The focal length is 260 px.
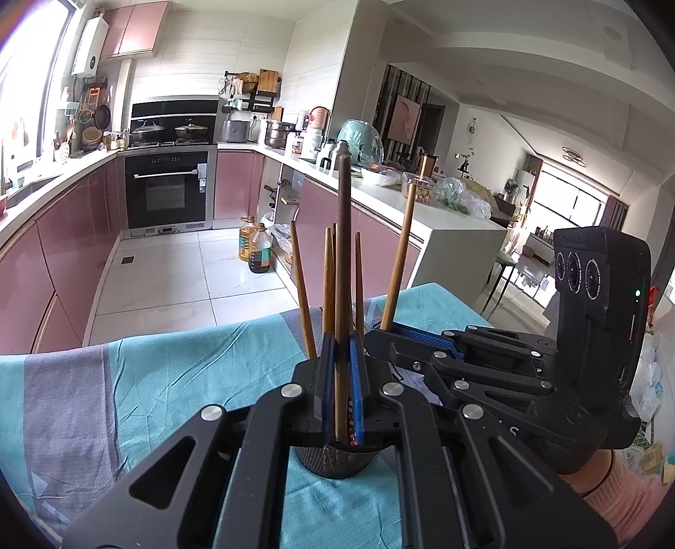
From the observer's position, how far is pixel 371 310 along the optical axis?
1.523ft

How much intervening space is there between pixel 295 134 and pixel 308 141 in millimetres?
183

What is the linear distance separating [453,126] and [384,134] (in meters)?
1.561

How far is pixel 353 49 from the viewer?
1.268m

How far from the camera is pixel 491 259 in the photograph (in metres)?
1.056

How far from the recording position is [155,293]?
130.3 centimetres

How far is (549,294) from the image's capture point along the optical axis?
10.362ft

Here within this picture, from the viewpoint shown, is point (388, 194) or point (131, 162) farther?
point (131, 162)

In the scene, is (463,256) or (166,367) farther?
(463,256)

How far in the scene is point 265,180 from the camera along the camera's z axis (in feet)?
6.118

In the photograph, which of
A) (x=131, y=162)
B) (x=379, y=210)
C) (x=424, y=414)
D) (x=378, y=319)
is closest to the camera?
(x=424, y=414)

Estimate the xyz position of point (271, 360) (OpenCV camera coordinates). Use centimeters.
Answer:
(-9.1, 11.6, 32.4)

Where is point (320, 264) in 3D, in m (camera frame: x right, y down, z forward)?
(-0.090, -0.039, 1.207)

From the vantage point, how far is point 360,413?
69 millimetres

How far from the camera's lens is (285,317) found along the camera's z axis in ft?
1.271

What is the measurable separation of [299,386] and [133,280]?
1.855 metres

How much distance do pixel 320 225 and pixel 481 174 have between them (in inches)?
188.16

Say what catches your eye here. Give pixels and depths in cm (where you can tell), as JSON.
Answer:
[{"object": "light wooden chopstick", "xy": [401, 253]}, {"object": "dark mesh cup", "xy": [335, 462]}, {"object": "cluttered counter", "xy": [422, 186]}, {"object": "dark brown chopstick", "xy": [343, 236], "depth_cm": 11.0}]
